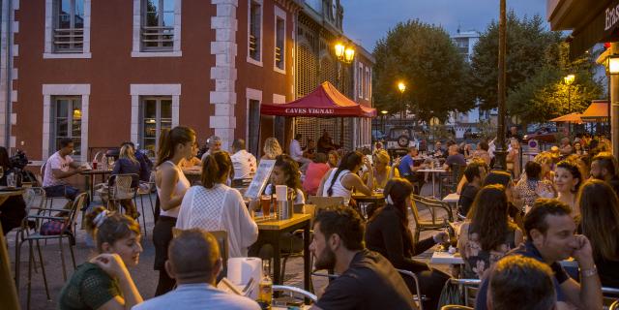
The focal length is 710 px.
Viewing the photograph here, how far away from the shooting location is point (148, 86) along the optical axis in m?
18.8

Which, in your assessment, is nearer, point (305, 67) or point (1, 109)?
point (1, 109)

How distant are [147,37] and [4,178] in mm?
9340

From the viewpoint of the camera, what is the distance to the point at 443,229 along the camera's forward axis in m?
10.3

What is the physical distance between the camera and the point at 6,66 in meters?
19.4

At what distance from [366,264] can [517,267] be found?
972 mm

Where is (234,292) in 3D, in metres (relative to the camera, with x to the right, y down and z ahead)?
(-0.39, 0.70, 3.67)

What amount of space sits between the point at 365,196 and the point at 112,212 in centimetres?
670

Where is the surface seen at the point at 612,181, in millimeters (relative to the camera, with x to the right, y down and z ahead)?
(3362, 295, 7910)

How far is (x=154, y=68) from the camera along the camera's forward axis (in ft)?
61.7

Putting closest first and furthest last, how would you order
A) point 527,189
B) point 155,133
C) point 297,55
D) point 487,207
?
1. point 487,207
2. point 527,189
3. point 155,133
4. point 297,55

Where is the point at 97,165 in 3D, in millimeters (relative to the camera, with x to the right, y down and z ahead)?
(-4210, 201, 14148)

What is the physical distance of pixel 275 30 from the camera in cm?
2236

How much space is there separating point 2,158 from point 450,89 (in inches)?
1792

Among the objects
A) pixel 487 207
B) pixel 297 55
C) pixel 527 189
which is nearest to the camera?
pixel 487 207

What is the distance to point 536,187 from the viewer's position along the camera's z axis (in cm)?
977

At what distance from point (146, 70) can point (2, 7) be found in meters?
4.59

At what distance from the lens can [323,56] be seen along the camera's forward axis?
29828 millimetres

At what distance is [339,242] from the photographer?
3549 millimetres

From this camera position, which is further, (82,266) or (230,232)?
(230,232)

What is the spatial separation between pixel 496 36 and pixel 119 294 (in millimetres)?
49986

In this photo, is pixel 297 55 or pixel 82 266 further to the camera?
pixel 297 55

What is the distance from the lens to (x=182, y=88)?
61.2 feet
